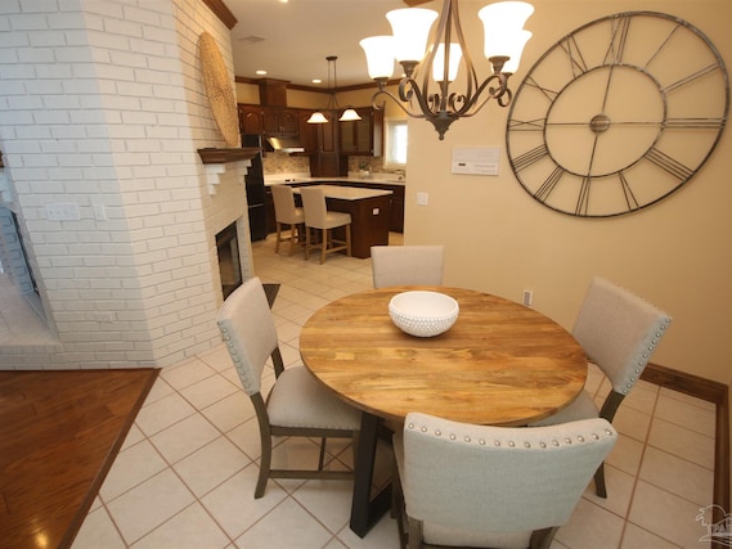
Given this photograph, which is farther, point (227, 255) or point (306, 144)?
point (306, 144)

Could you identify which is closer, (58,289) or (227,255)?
(58,289)

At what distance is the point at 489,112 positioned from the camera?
2.67 metres

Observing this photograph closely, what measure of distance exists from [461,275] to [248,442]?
203 centimetres

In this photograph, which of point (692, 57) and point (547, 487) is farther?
point (692, 57)

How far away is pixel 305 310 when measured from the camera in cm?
355

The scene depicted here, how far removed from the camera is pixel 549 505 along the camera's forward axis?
885mm

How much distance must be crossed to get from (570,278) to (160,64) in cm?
296

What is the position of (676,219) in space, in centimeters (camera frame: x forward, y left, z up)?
(219, -178, 32)

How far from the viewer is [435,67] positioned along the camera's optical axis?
1.73 metres

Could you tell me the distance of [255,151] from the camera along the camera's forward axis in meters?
3.17

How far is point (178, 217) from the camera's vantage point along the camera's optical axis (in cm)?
244

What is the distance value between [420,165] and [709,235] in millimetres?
1889

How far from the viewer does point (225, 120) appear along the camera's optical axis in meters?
2.90

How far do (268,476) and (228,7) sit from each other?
3.51 metres

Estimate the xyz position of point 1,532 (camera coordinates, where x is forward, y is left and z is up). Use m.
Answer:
(1.46, 1.46, -1.04)

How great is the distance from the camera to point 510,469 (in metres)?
0.81

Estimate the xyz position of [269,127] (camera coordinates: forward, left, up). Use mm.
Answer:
(6348, 1657, 2512)

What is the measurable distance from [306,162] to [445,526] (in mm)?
7353

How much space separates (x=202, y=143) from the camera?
8.51 ft

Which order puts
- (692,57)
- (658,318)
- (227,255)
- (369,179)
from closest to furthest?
(658,318)
(692,57)
(227,255)
(369,179)

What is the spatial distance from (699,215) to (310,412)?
234 centimetres

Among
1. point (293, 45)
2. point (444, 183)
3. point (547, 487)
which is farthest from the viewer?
point (293, 45)
